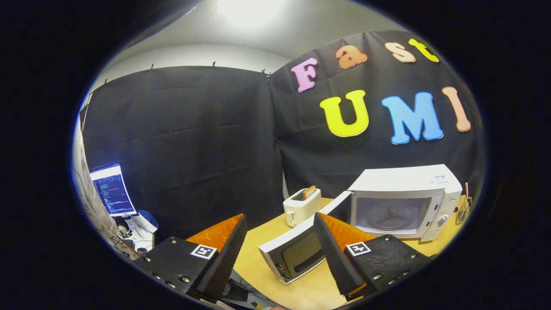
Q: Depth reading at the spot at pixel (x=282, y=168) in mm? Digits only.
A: 1227
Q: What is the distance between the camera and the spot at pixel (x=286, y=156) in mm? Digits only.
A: 1179
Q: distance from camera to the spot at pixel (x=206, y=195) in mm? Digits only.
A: 812
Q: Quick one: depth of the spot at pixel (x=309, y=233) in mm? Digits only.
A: 259
